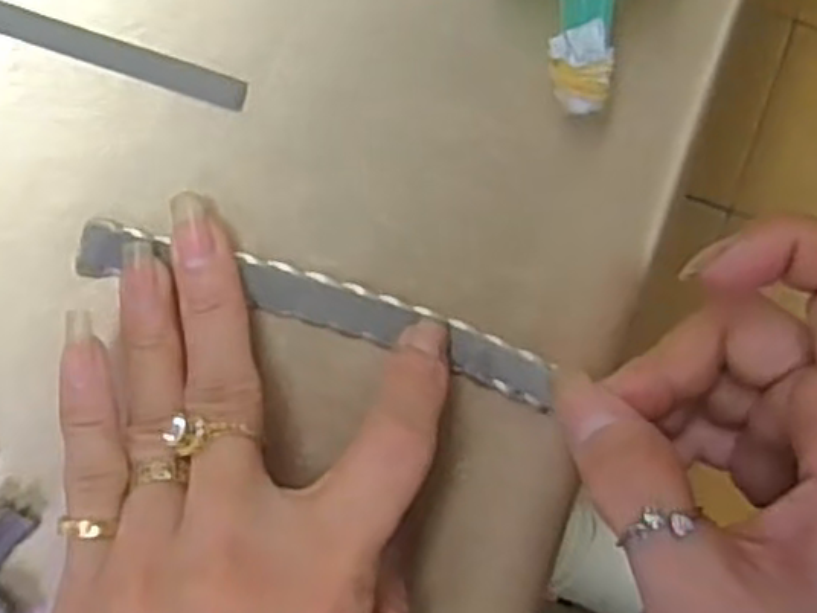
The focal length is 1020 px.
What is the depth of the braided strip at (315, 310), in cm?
25.7
